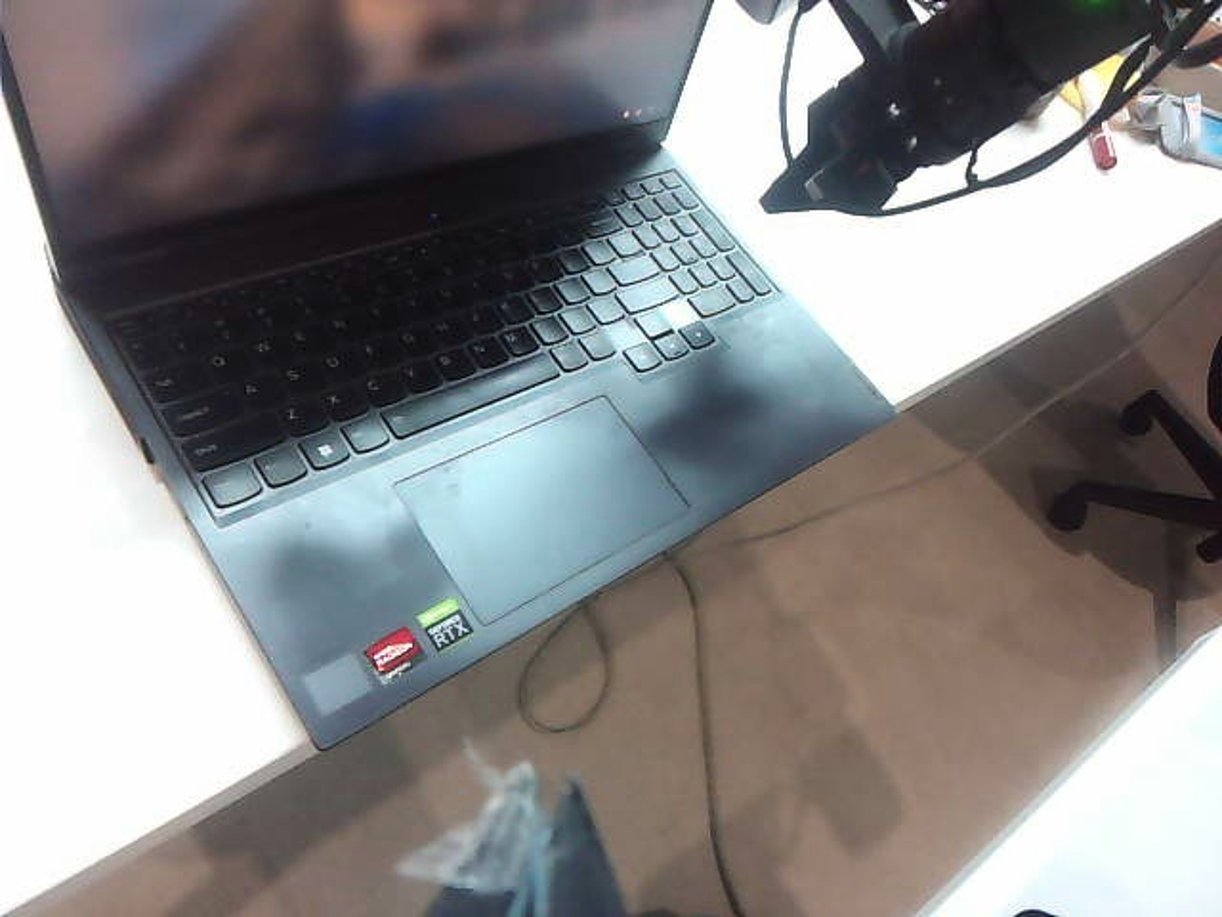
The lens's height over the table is 0.352 m.
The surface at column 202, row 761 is 0.000 m above the table.
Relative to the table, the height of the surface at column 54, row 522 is 0.000 m.
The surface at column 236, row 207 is 0.041 m above the table.
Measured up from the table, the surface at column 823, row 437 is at 0.016 m.
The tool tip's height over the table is 0.254 m.
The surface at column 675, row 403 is 0.017 m above the table.
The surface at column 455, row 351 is 0.018 m above the table.
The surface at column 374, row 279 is 0.019 m above the table.
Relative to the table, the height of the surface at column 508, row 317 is 0.018 m.
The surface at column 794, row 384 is 0.016 m above the table.
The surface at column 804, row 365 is 0.017 m above the table.
